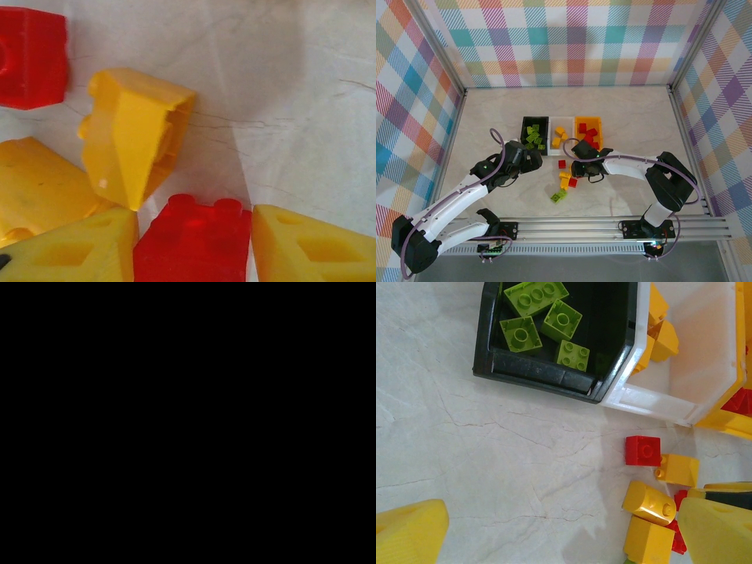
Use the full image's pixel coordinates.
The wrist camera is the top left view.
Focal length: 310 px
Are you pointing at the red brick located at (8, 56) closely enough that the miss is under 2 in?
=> Nope
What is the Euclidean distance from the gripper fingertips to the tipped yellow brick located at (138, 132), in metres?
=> ~0.034 m
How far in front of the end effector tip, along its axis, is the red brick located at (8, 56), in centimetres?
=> ~2.6 cm
